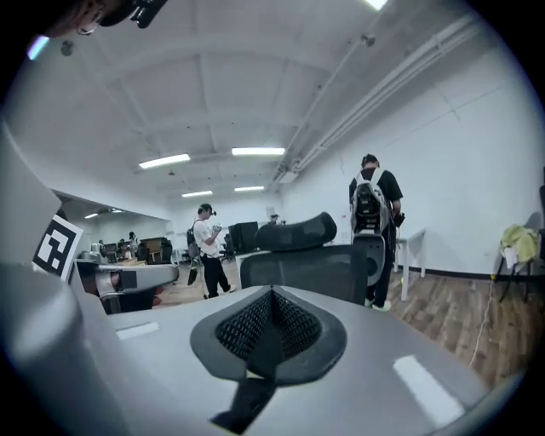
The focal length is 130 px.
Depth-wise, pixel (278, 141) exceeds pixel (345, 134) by 117 centimeters.
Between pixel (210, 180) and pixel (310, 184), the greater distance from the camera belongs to pixel (210, 180).
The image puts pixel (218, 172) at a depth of 471 centimeters.
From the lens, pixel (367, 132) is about 196 centimeters away.
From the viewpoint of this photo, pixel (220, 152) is 367 centimeters away.
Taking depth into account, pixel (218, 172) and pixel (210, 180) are 76 centimeters apart.
